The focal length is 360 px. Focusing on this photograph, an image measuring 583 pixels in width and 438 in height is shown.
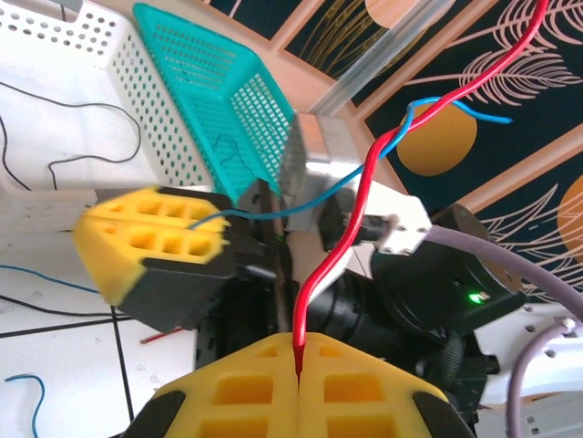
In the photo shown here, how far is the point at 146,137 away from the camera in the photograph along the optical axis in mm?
492

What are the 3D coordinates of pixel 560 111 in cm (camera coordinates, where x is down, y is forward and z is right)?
(-20.3, 66.2, 50.3)

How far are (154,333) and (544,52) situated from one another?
0.824 m

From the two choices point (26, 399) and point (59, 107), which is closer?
point (26, 399)

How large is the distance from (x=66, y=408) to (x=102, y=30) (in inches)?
18.08

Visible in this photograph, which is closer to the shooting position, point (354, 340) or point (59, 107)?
point (354, 340)

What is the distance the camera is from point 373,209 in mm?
142

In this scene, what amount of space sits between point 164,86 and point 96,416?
0.372m

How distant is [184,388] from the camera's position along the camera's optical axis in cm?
6.6

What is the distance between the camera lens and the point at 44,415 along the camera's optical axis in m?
0.275

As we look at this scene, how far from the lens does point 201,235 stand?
166 mm

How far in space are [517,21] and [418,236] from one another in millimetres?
803

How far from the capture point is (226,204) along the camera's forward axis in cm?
18.6

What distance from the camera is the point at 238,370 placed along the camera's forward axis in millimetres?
72

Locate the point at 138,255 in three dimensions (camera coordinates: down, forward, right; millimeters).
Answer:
(14, 148, -62)

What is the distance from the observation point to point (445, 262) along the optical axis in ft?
0.588

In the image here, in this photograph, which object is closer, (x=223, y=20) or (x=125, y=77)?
(x=125, y=77)
